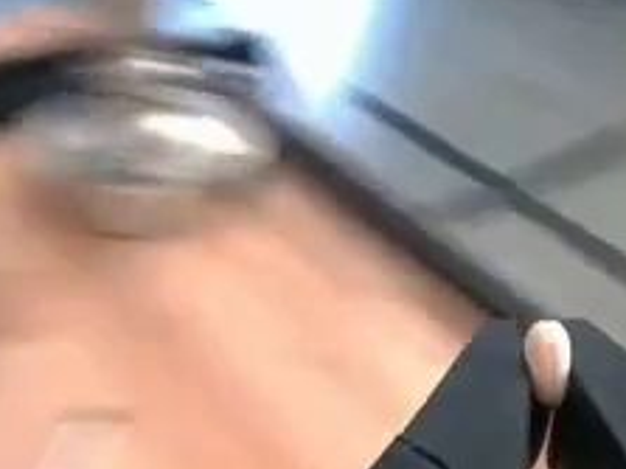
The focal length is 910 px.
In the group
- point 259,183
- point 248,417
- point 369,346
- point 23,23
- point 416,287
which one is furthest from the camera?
point 23,23

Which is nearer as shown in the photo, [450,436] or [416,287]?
[450,436]

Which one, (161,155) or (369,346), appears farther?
(161,155)

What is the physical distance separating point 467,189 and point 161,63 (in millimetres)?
1661

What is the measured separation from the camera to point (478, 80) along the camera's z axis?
2620 mm

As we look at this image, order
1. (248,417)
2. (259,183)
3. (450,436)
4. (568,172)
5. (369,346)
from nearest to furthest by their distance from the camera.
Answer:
1. (450,436)
2. (248,417)
3. (369,346)
4. (259,183)
5. (568,172)

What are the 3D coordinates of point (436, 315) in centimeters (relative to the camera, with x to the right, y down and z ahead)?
(6.6, 4.3, 47.7)

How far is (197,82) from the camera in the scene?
64.7 cm

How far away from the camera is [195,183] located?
53.4cm

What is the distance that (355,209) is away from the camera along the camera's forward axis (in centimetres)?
55.6

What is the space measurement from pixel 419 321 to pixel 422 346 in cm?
1.8

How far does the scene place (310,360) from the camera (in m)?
0.45

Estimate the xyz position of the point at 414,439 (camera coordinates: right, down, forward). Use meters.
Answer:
(0.008, 0.017, 0.075)

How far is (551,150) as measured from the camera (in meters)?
2.29

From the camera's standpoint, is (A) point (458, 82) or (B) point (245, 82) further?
(A) point (458, 82)

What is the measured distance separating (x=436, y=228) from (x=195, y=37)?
25.5 centimetres

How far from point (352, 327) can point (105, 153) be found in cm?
18.0

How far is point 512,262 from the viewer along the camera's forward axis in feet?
6.25

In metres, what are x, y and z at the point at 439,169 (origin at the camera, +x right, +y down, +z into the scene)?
(0.312, -0.158, 2.200)

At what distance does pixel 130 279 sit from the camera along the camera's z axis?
1.652 ft

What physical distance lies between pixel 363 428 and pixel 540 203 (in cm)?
175.6

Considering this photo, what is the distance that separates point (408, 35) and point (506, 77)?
38.9cm

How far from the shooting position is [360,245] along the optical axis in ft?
1.74
